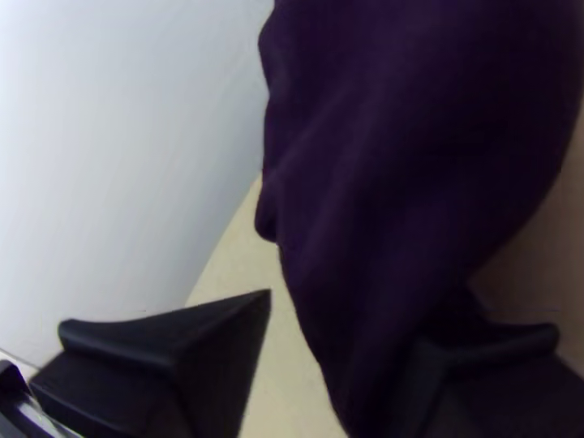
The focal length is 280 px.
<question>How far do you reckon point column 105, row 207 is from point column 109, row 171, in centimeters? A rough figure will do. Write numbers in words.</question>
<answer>Seven centimetres</answer>
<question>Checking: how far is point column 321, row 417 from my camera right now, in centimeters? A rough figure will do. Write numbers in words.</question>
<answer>Fourteen centimetres</answer>
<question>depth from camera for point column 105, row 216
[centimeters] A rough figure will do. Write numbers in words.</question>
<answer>Forty-four centimetres</answer>
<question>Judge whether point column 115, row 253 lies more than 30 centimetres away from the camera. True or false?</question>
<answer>True</answer>
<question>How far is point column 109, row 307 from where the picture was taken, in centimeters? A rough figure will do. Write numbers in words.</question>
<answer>Fifty centimetres</answer>
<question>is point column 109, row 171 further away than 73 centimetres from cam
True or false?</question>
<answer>False</answer>
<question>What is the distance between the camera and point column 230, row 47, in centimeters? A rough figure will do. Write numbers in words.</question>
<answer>Forty-one centimetres</answer>
